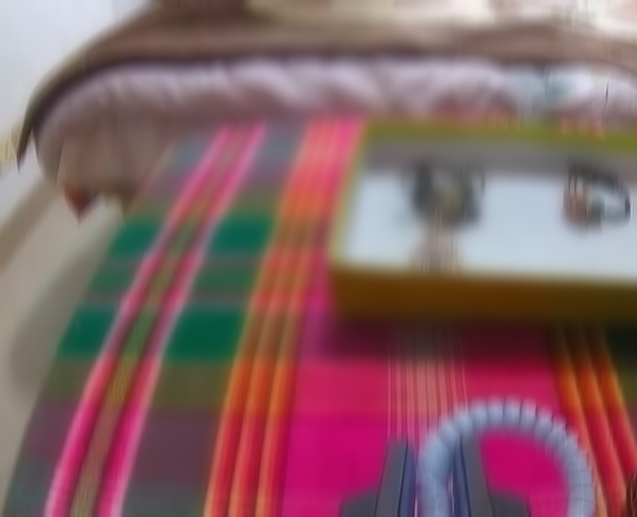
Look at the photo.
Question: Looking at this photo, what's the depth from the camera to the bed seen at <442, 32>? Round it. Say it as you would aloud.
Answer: Seventy-six centimetres.

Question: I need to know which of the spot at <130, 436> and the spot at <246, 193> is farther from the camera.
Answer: The spot at <246, 193>.

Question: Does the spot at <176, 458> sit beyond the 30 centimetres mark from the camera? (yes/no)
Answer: No.

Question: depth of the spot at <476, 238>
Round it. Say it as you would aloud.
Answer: Twenty-six centimetres.

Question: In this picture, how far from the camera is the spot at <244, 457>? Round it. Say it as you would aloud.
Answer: Eighteen centimetres.

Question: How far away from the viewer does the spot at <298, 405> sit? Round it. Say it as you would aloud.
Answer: Nineteen centimetres.

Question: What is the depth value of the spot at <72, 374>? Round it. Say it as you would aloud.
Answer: Twenty-two centimetres.

